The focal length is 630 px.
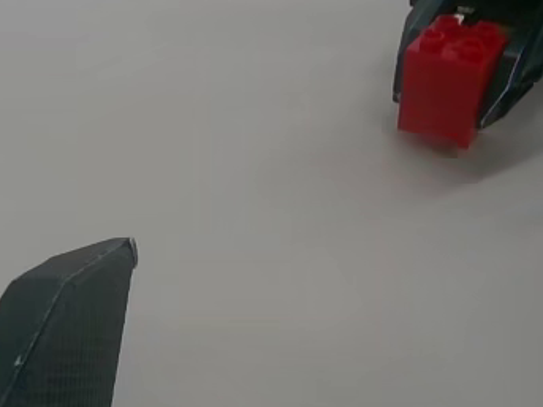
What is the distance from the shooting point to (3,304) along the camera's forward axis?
72 millimetres

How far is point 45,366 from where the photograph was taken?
67 millimetres

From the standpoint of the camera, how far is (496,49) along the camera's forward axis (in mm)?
245

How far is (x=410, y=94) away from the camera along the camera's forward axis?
0.834 ft

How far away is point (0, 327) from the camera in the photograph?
0.224 feet

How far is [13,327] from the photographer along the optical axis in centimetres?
6.8

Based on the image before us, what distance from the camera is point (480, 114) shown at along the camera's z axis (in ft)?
0.82

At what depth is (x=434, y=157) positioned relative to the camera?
0.27 meters

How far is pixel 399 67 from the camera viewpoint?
0.27 meters
